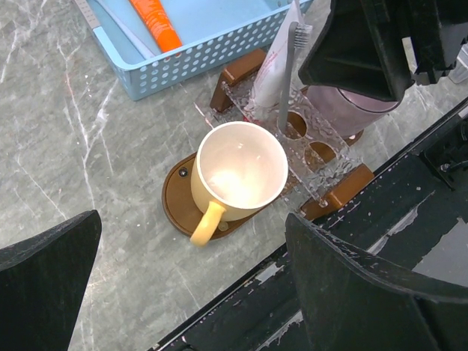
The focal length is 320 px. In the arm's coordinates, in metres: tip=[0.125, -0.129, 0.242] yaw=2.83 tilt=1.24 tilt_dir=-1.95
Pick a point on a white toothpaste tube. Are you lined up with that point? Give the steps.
White toothpaste tube: pixel (268, 81)
Where the gripper would land if it went straight down: (160, 265)
Offset right in the image ≈ 0.087 m
Offset up in the image ≈ 0.167 m
Image right, in the arm's axes = (cos(yaw), sin(yaw)) = (cos(2.83), sin(2.83)) = (-0.952, 0.307)
Image up, in the arm's axes = (-sin(yaw), cos(yaw)) = (-0.307, -0.952)
Move = offset right × image right + offset up × image up = 0.087 × (-0.952, 0.307) + 0.167 × (-0.307, -0.952) = (-0.134, -0.132) m
New position = tip + move = (0.125, -0.129) + (-0.134, -0.132) = (-0.009, -0.261) m
Distance to move = √((-0.134)² + (-0.132)²) = 0.188 m
Lined up (within 0.02 m)? 0.188 ≥ 0.02, so no
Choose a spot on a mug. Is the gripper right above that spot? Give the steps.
Mug: pixel (239, 168)
Where the gripper would land if it went straight down: (160, 265)
Offset right in the image ≈ 0.075 m
Offset up in the image ≈ 0.099 m
Image right, in the arm's axes = (cos(yaw), sin(yaw)) = (cos(2.83), sin(2.83)) = (-0.952, 0.307)
Image up, in the arm's axes = (-sin(yaw), cos(yaw)) = (-0.307, -0.952)
Move = offset right × image right + offset up × image up = 0.075 × (-0.952, 0.307) + 0.099 × (-0.307, -0.952) = (-0.102, -0.071) m
New position = tip + move = (0.125, -0.129) + (-0.102, -0.071) = (0.023, -0.200) m
Distance to move = √((-0.102)² + (-0.071)²) = 0.124 m
Lined up (within 0.02 m)? 0.124 ≥ 0.02, so no
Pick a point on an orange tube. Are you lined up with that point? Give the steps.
Orange tube: pixel (165, 37)
Where the gripper would land if it went straight down: (160, 265)
Offset right in the image ≈ -0.014 m
Offset up in the image ≈ 0.290 m
Image right, in the arm's axes = (cos(yaw), sin(yaw)) = (cos(2.83), sin(2.83)) = (-0.952, 0.307)
Image up, in the arm's axes = (-sin(yaw), cos(yaw)) = (-0.307, -0.952)
Move = offset right × image right + offset up × image up = -0.014 × (-0.952, 0.307) + 0.290 × (-0.307, -0.952) = (-0.076, -0.280) m
New position = tip + move = (0.125, -0.129) + (-0.076, -0.280) = (0.049, -0.409) m
Distance to move = √((-0.076)² + (-0.280)²) = 0.290 m
Lined up (within 0.02 m)? 0.290 ≥ 0.02, so no
